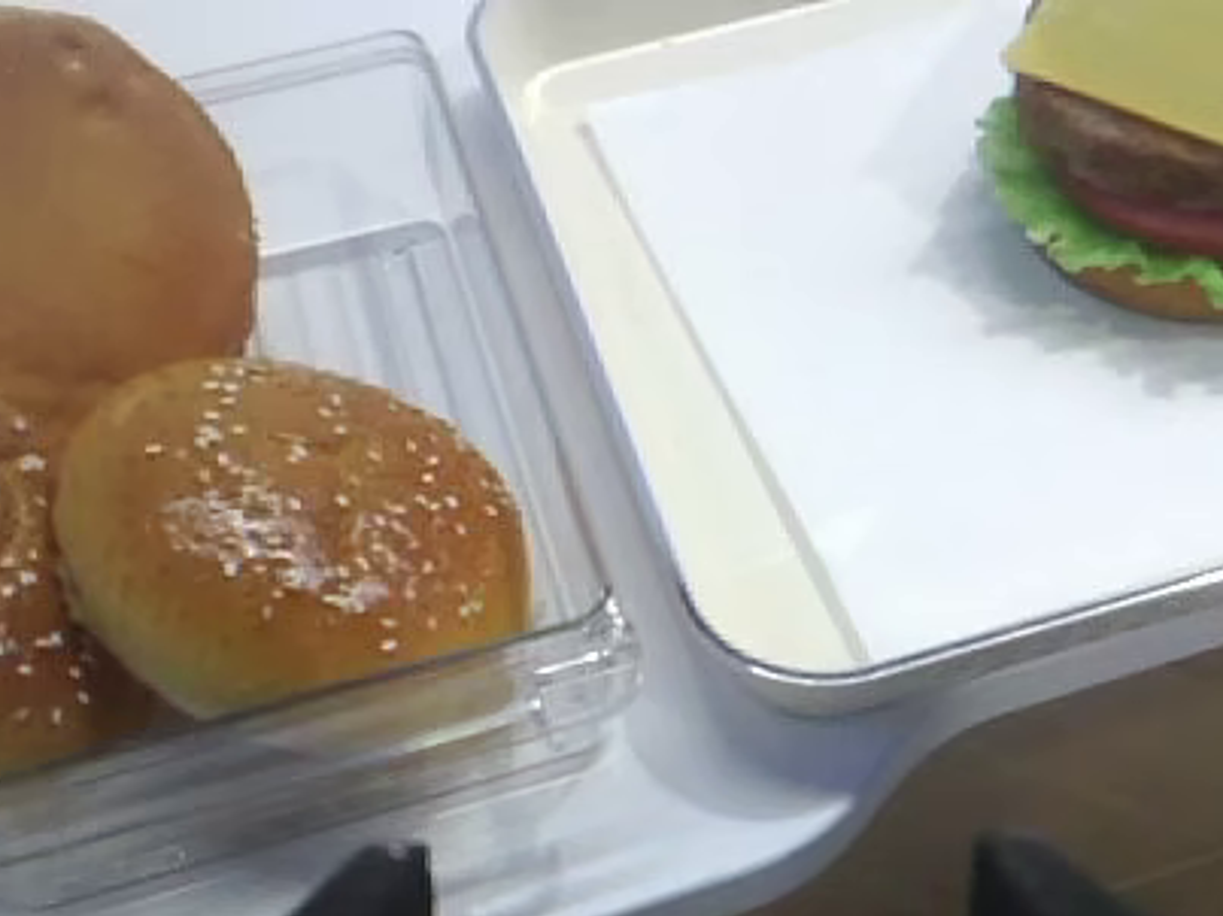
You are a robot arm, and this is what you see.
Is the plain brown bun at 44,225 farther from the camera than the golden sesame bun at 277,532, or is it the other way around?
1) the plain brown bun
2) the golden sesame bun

1

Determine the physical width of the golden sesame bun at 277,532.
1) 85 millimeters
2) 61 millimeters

1

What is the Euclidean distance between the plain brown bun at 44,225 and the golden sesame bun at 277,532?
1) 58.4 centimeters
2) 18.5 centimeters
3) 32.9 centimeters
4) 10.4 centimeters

4

